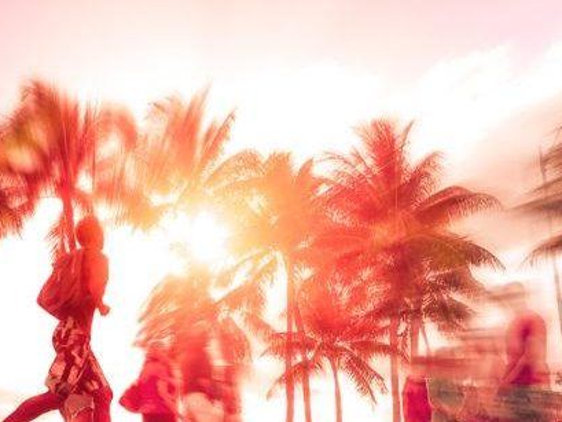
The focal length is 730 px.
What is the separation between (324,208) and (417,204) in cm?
254

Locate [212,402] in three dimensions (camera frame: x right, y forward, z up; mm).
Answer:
(-426, 4576, -1195)

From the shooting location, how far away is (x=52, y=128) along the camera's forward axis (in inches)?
256

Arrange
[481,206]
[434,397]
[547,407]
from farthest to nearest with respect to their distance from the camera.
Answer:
[481,206] > [434,397] > [547,407]

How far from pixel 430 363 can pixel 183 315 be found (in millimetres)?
2575

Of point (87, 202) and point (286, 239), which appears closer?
point (87, 202)

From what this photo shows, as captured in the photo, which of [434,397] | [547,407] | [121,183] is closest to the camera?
[547,407]

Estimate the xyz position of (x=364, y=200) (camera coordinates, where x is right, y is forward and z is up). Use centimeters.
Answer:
(231, 1991, 30)

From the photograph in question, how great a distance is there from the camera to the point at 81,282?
4457 mm

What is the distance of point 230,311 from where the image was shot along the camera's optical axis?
67.7 feet

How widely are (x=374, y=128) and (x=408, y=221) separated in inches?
119

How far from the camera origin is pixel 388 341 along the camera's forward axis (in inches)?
978

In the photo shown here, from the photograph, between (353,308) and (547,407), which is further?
(353,308)

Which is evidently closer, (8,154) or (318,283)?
(8,154)

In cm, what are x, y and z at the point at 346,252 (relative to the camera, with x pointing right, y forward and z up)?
(183, 2002, -114)

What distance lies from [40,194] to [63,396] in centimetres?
358

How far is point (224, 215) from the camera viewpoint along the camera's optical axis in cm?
1808

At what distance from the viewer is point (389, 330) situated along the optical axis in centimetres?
2232

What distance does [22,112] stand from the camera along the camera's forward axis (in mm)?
8130

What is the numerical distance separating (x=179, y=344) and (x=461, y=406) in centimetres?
280

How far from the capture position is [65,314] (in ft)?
14.7

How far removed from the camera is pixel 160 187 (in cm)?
840

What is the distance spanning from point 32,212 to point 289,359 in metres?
14.5
